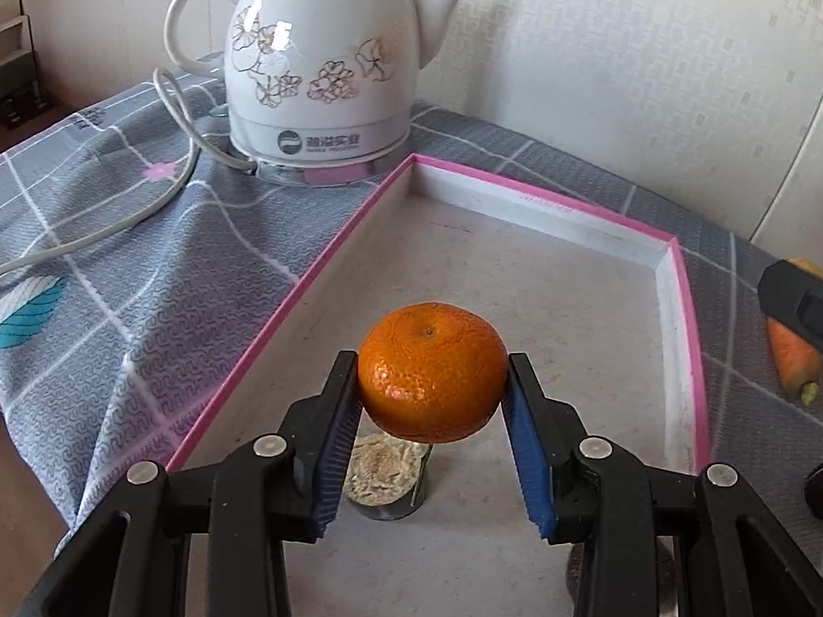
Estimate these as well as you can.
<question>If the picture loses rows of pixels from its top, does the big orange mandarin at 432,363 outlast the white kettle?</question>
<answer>Yes</answer>
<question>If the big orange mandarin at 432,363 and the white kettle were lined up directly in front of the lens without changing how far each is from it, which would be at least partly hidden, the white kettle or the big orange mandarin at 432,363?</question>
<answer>The white kettle</answer>
